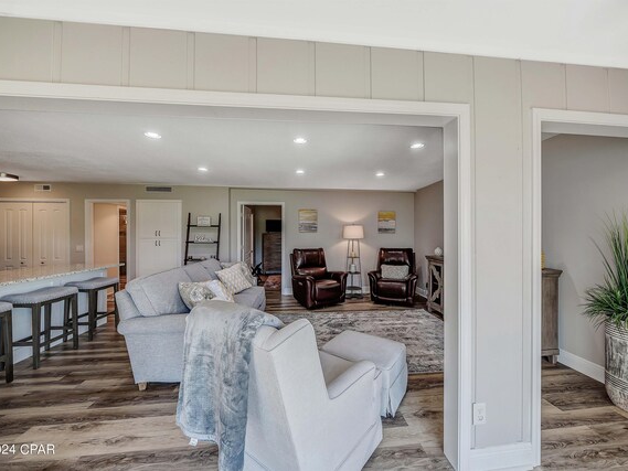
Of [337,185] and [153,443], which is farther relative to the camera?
[337,185]

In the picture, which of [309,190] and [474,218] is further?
[309,190]

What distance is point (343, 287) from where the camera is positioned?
5.41 meters

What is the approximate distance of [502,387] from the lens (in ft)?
5.07

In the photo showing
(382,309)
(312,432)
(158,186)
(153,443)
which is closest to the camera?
(312,432)

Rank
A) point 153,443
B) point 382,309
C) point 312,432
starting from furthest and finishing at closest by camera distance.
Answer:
point 382,309 → point 153,443 → point 312,432

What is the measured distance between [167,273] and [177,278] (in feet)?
0.37

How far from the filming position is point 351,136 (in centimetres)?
292

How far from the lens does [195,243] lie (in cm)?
606

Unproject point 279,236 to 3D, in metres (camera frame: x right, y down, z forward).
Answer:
(-1.10, 0.03, 9.41)

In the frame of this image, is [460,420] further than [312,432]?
Yes

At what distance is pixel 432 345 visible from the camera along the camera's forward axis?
3243mm

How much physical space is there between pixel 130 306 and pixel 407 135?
305 cm

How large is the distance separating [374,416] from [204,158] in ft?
11.7

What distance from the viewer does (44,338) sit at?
11.2 ft

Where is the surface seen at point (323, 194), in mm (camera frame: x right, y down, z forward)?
(242, -920, 6336)

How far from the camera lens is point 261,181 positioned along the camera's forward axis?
17.7 ft

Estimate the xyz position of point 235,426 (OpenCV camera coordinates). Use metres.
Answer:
(-0.33, 0.81, 1.22)

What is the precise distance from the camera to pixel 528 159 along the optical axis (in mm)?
1554

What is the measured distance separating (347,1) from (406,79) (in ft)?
1.55

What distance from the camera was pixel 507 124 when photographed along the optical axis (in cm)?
155

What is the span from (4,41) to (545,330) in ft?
14.4

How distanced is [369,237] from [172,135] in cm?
449
